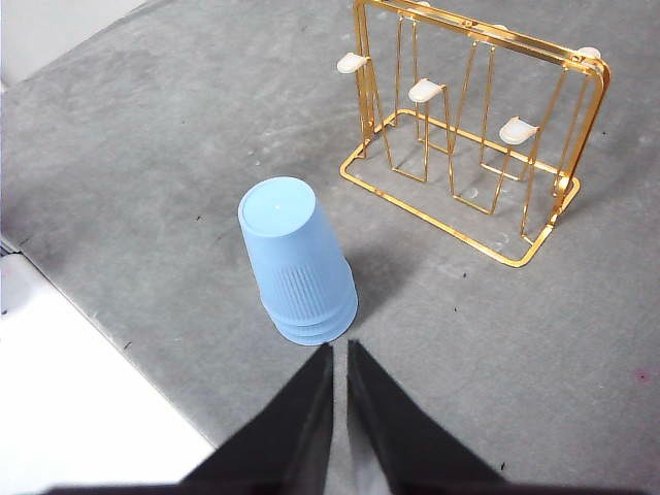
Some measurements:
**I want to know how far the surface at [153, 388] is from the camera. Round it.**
0.42 m

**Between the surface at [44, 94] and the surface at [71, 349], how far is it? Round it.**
0.48 m

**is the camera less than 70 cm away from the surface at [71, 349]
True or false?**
true

